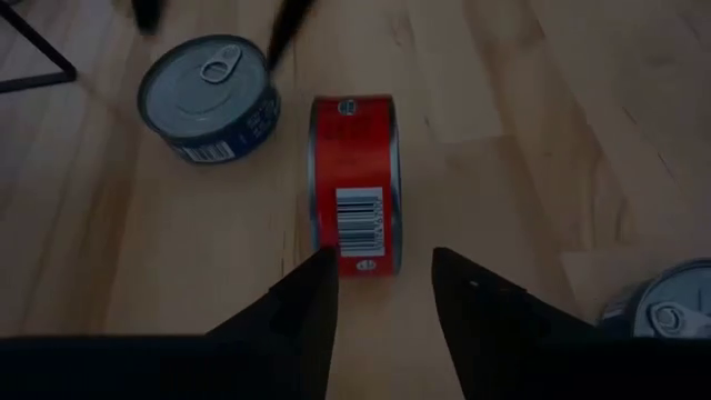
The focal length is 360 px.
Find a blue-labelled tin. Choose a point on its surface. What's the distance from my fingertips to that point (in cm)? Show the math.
Where the fingertips would meet: at (391, 266), depth ≈ 11.0 cm
Blue-labelled tin: at (208, 96), depth ≈ 22.1 cm
Forward = object depth − fingertip depth = 22.1 − 11.0 = 11.1 cm
Right of the fingertips ≈ -10.2 cm
Down from the fingertips ≈ -8.5 cm
Total distance = √(forward² + right² + down²) = √(11.1² + (-10.2)² + (-8.5)²) = 17.3 cm
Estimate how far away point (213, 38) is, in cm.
23.7
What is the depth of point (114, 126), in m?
0.259
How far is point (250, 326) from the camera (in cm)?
6.0
